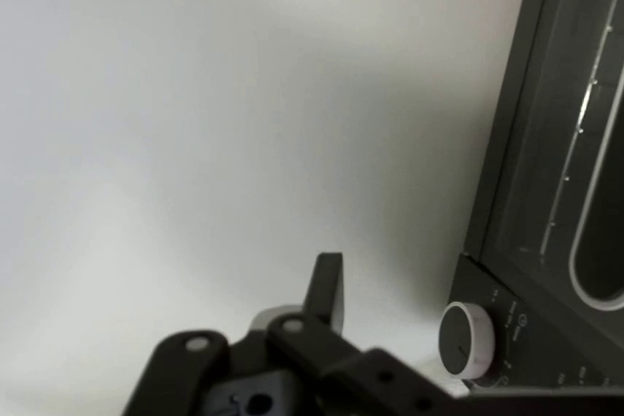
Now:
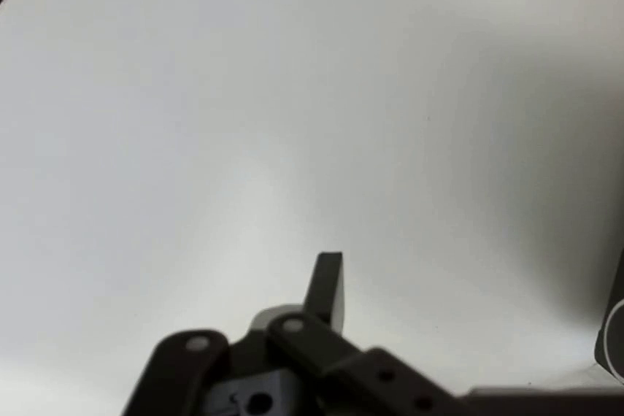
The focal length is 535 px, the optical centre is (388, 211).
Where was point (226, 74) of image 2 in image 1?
[62, 92]
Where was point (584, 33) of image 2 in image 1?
[420, 59]
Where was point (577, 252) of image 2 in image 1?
[421, 256]
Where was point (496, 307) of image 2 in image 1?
[349, 309]
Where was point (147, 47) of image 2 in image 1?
out of view
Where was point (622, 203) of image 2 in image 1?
[459, 212]
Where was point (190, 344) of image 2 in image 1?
on the gripper
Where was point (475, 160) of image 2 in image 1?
[323, 175]
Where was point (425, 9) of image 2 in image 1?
[267, 32]
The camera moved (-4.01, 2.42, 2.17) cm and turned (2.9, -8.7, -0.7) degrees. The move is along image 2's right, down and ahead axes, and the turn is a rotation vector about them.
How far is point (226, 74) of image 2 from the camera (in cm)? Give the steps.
In image 1: (62, 92)
Lens distortion: small
Corrected for the turn = (62, 92) rotated by (-2.9, 8.7, 0.7) degrees = (168, 125)
Shift in x = 168 - 226 = -58 px
Pixels from centre = 168 - 388 = -220 px
Depth = (focal length * move right - pixels from centre * move ahead) / shift = (535 * (-4.01) - (-220) * 2.17) / (-58) = (-2145.35 - (-477.4)) / (-58) = -1667.95 / (-58) = 28.8 cm
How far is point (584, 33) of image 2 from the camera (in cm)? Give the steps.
In image 1: (420, 59)
Lens distortion: small
Corrected for the turn = (420, 59) rotated by (-2.9, 8.7, 0.7) degrees = (504, 86)
Shift in x = 504 - 584 = -80 px
Pixels from centre = 504 - 388 = 116 px
Depth = (focal length * move right - pixels from centre * move ahead) / shift = (535 * (-4.01) - 116 * 2.17) / (-80) = (-2145.35 - 251.72) / (-80) = -2397.07 / (-80) = 30.0 cm
